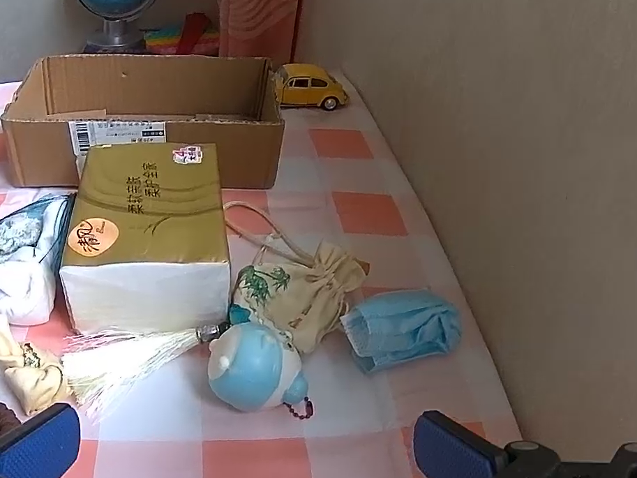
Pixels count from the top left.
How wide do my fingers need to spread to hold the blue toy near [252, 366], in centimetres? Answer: Approx. 5.0 centimetres.
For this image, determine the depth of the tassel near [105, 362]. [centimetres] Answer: Approx. 30.2 centimetres.
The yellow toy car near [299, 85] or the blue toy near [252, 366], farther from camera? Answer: The yellow toy car.
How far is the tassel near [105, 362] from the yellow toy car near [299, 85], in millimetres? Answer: Approx. 385 millimetres.
